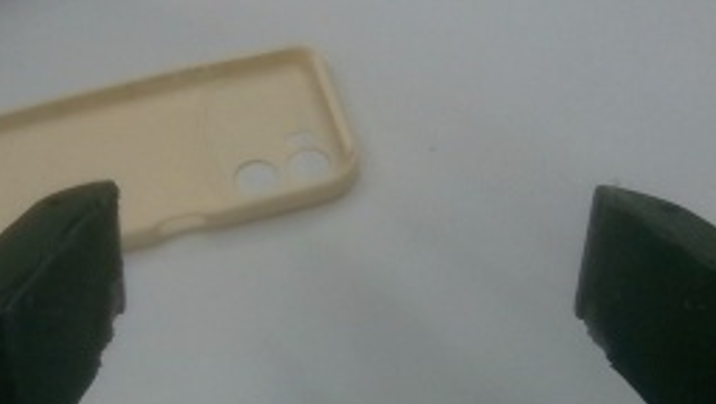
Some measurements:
The straight-line distance between the surface at column 57, row 4 and the surface at column 562, row 310 is 281 millimetres.
The image puts the surface at column 633, row 54 at a depth of 270 millimetres.
Of the surface at column 57, row 4 and the surface at column 259, row 324, the one sitting further away is the surface at column 57, row 4.
From the lens, the surface at column 408, row 12 is about 292 millimetres away.
The distance between the lens and the surface at column 478, row 338 is 200 millimetres.
The surface at column 562, row 310 is at a depth of 205 millimetres.
